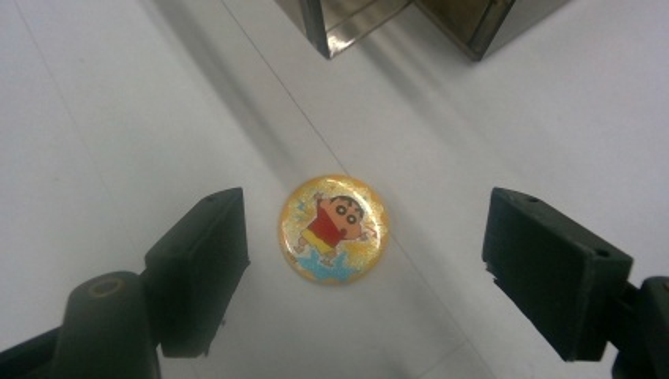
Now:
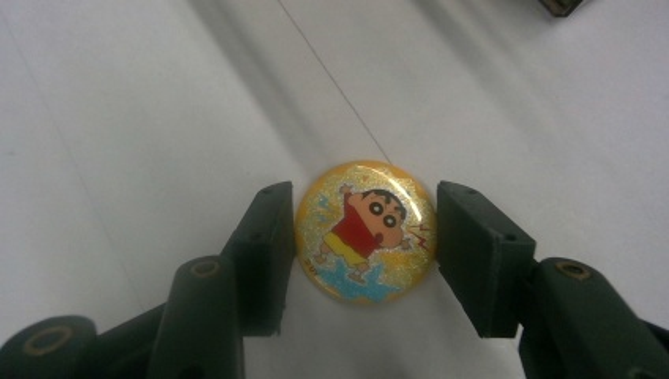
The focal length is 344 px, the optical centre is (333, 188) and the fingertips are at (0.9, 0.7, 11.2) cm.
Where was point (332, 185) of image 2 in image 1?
[307, 193]
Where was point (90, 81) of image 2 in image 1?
[117, 122]
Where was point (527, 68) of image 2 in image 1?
[453, 100]
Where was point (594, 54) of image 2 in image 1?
[504, 87]
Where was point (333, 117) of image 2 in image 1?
[306, 143]
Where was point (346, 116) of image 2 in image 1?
[316, 141]
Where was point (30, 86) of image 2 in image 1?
[72, 127]
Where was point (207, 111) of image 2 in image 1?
[207, 141]
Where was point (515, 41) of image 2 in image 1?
[444, 80]
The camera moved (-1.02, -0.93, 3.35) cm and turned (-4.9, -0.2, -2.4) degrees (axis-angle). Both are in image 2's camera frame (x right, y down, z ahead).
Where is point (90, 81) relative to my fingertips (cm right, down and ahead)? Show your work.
In image 1: (117, 122)
Lens distortion: small
Corrected for the turn = (117, 122) rotated by (4.9, 0.2, 2.4) degrees = (118, 82)
Disparity in x = 118 - 90 = 28 px
Pixels from centre = 118 - 333 = -215 px
Depth = (focal length · move right - pixels from centre · move ahead) / disparity = (344 · (-1.02) - (-215) · 3.35) / 28 = (-350.88 - (-720.25)) / 28 = 369.37 / 28 = 13.2 cm
Right of the camera = (x - centre x) · depth / focal length = (90 - 333) · 13.2 / 344 = -9.3 cm
Down from the camera = (y - centre y) · depth / focal length = (81 - 188) · 13.2 / 344 = -4.1 cm
From the fingertips = (right, down, depth) - fingertips = (-9.3, -4.1, 13.2) - (0.9, 0.7, 11.2) = (-10.2, -4.8, 2.0) cm
Between the fingers? no
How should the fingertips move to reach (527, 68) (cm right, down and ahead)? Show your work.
In image 1: (453, 100)
Lens distortion: small
Corrected for the turn = (453, 100) rotated by (4.9, 0.2, 2.4) degrees = (462, 73)
Disparity in x = 462 - 527 = -65 px
Pixels from centre = 462 - 333 = 129 px
Depth = (focal length · move right - pixels from centre · move ahead) / disparity = (344 · (-1.02) - 129 · 3.35) / (-65) = (-350.88 - 432.15) / (-65) = -783.03 / (-65) = 12.0 cm
Right of the camera = (x - centre x) · depth / focal length = (527 - 333) · 12.0 / 344 = 6.8 cm
Down from the camera = (y - centre y) · depth / focal length = (68 - 188) · 12.0 / 344 = -4.2 cm
From the fingertips = (right, down, depth) - fingertips = (6.8, -4.2, 12.0) - (0.9, 0.7, 11.2) = (5.9, -4.9, 0.8) cm
Between the fingers? no
